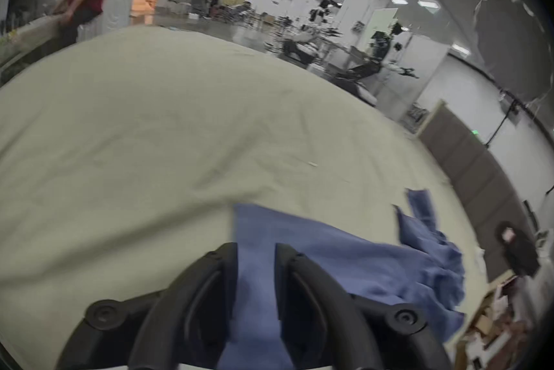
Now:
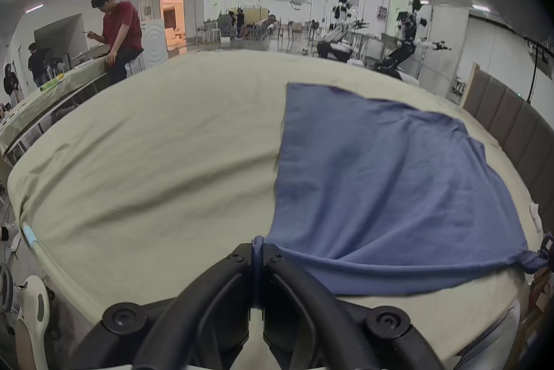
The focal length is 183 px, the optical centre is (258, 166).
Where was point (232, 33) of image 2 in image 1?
[202, 10]
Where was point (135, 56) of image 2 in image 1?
[91, 18]
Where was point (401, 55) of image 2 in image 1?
[365, 72]
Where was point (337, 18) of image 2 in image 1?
[311, 21]
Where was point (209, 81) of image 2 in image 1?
[139, 70]
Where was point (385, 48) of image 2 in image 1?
[351, 61]
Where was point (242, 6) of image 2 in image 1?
out of view
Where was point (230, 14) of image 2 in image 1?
out of view
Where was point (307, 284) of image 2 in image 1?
on the gripper
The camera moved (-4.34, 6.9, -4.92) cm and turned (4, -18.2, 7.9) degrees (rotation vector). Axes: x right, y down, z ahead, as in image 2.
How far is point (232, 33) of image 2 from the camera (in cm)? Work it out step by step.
In image 1: (202, 10)
Lens distortion: too large to triangulate
Estimated depth ≈ 528.5 cm
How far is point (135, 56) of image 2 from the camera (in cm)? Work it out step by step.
In image 1: (91, 18)
Lens distortion: too large to triangulate
Estimated depth ≈ 128.0 cm
